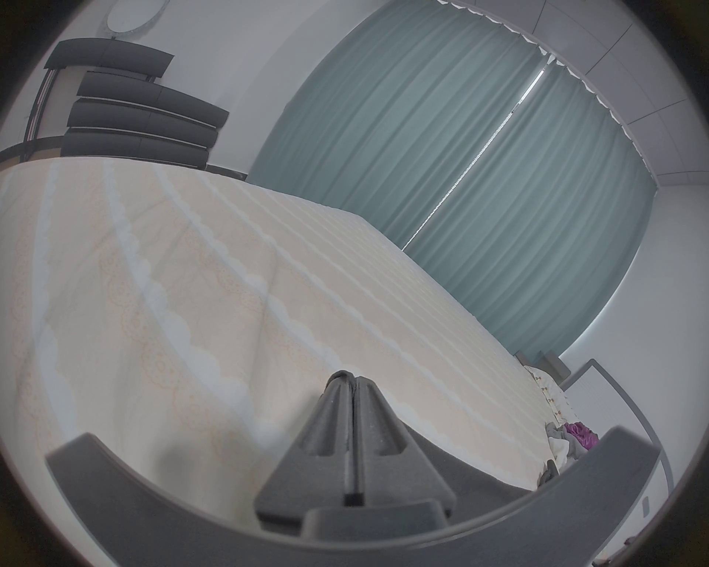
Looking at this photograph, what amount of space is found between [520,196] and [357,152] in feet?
4.10

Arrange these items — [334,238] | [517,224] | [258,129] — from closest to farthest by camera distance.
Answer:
[334,238] → [517,224] → [258,129]

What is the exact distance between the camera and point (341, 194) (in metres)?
1.41

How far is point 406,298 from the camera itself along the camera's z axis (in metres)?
0.40

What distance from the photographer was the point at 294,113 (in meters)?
1.39

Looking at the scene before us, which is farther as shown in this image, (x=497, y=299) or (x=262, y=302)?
(x=497, y=299)

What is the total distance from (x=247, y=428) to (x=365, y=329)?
0.15 m

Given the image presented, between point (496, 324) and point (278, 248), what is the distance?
1634 mm

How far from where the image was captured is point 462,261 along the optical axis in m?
1.25

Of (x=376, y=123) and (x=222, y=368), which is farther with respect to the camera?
(x=376, y=123)

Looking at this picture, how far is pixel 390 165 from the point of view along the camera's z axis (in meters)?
1.25

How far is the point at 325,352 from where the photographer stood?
5.79 inches

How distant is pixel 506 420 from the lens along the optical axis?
24.2 cm

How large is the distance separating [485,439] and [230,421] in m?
0.28

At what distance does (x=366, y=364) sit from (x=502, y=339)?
167.4cm

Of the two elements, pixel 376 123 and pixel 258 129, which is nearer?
pixel 376 123

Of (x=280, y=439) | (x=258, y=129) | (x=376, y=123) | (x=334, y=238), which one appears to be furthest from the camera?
(x=258, y=129)

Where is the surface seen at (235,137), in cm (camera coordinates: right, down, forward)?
(-110.5, -136.4, 133.7)

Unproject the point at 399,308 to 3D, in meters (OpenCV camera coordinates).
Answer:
(0.080, 0.042, 0.330)

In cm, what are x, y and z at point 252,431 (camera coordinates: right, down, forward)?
(-4.9, 7.2, 7.3)

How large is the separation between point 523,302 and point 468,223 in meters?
0.76

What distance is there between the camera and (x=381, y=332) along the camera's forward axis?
0.23 meters

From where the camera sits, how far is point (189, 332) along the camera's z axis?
0.09 metres
